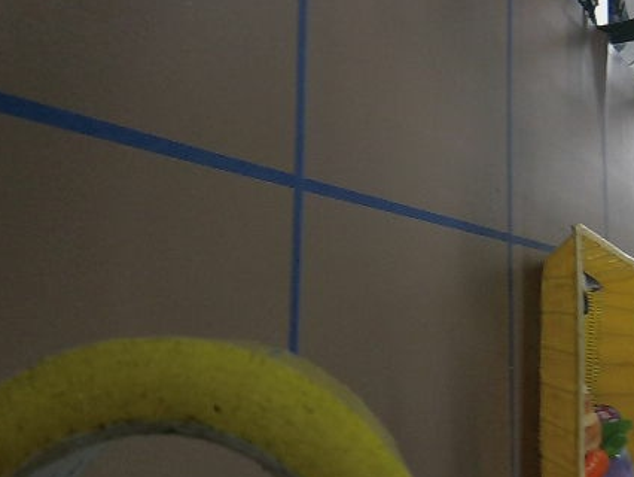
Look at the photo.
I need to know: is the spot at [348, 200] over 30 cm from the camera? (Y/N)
Y.

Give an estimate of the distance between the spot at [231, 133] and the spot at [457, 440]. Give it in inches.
My estimate is 16 in.

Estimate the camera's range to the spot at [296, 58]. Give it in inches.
That's 20 in.

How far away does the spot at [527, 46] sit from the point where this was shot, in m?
Close to 0.87 m.

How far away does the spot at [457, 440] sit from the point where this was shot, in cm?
It's 70 cm away.

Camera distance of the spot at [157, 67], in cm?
Approximately 42 cm.

